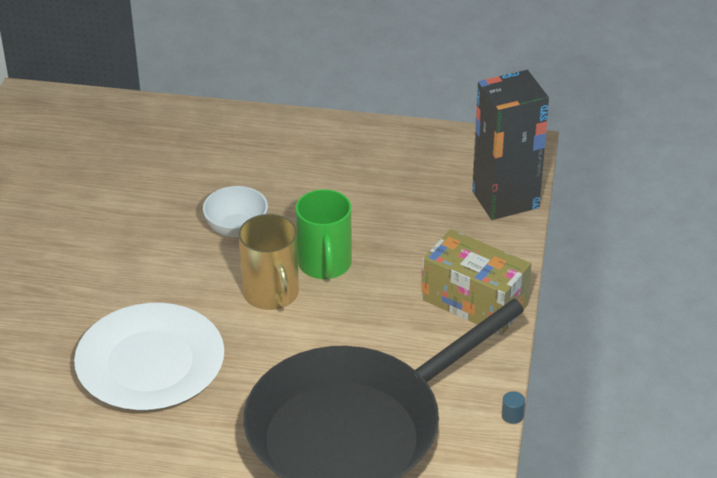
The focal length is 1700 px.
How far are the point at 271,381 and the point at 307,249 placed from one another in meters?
0.24

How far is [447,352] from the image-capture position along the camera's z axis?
2.15m

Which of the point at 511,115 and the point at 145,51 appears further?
the point at 145,51

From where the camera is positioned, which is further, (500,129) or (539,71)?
(539,71)

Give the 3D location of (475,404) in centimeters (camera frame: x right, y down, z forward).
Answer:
(14.8, 21.0, 215.4)

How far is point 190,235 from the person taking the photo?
7.864 ft

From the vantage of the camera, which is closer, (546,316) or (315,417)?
(315,417)

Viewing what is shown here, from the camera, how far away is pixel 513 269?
2.23m

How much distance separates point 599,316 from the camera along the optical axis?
3615 mm

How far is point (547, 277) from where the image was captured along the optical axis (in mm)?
3706

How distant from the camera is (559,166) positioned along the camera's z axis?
3989 mm

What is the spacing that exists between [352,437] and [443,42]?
7.839 feet

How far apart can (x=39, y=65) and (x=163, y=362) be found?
5.444ft

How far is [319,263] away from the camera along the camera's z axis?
2.31 metres

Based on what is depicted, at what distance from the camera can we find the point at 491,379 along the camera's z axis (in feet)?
7.17

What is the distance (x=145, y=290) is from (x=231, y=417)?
0.871 ft

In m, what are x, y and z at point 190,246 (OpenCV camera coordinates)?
(-0.235, 0.010, 2.380)
